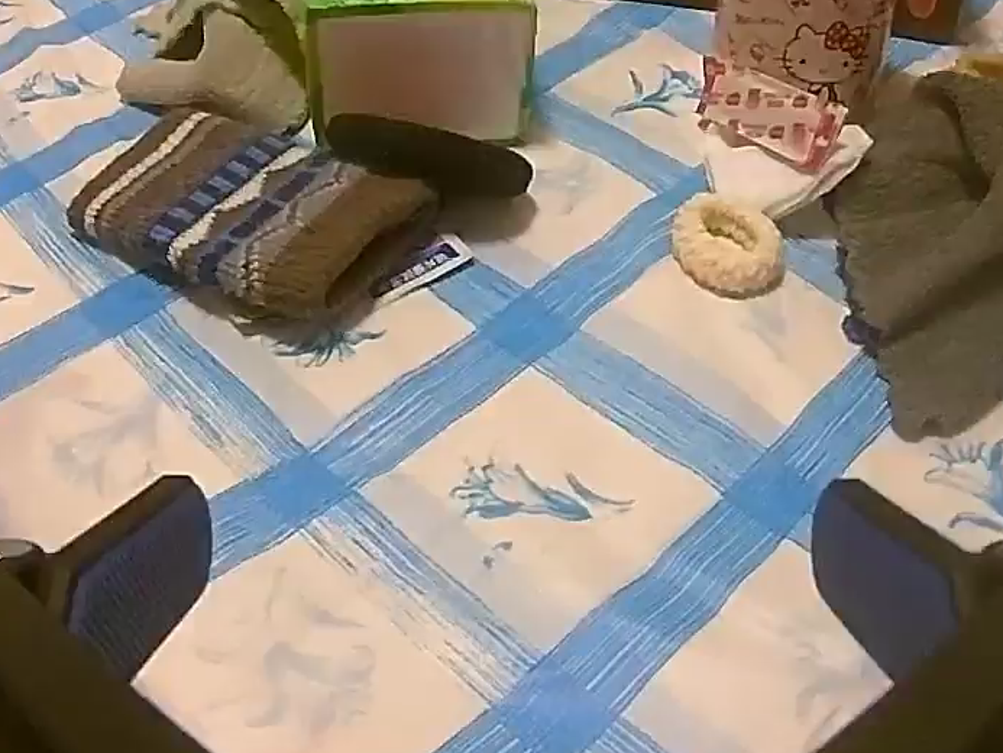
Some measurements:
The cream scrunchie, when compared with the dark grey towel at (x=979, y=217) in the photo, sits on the left.
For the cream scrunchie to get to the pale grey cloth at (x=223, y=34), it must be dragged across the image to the left.
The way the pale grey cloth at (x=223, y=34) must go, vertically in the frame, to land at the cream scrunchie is down.
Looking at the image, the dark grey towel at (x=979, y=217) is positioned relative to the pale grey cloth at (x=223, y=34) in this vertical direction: down.
